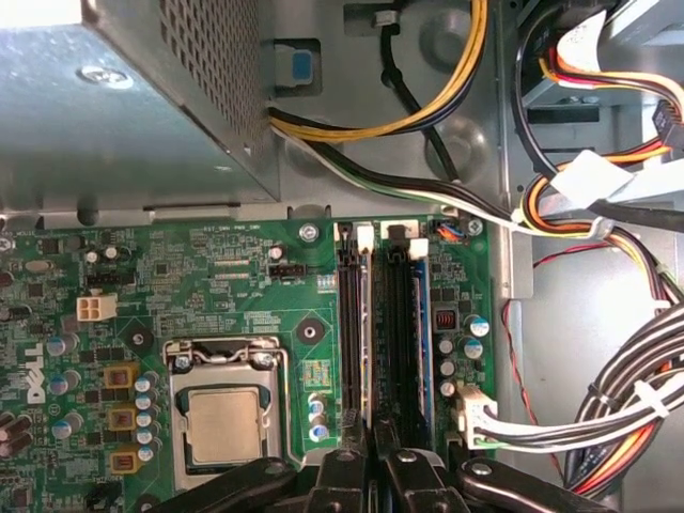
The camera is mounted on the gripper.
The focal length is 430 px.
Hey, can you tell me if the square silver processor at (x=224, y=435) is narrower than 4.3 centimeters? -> Yep.
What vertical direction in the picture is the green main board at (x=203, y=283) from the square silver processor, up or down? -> up
